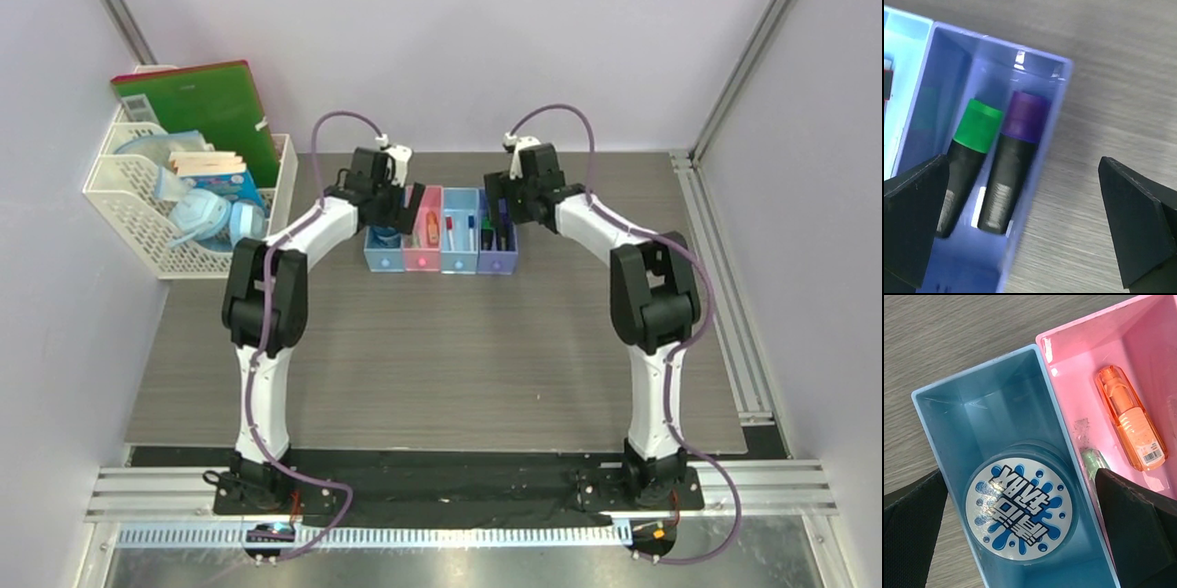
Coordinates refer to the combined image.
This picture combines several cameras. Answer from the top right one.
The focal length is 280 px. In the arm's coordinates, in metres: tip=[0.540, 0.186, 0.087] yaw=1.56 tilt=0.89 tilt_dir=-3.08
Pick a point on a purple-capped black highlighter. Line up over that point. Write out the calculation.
Purple-capped black highlighter: at (1012, 158)
Going straight down, the gripper lands at: (1027, 158)
Error right in the picture ≈ -0.010 m
Error up in the picture ≈ -0.001 m
Picture right, in the arm's axes = (cos(yaw), sin(yaw)) = (cos(1.56), sin(1.56)) = (0.011, 1.000)
Picture up, in the arm's axes = (-sin(yaw), cos(yaw)) = (-1.000, 0.011)
Move = error right × picture right + error up × picture up = -0.010 × (0.011, 1.000) + (-0.001) × (-1.000, 0.011) = (0.001, -0.010) m
Goal = tip + move = (0.540, 0.186) + (0.001, -0.010) = (0.541, 0.176) m
Distance to move = √(0.001² + (-0.010)²) = 0.010 m
Lined up to begin with (within 0.02 m)? 0.010 < 0.02, so yes
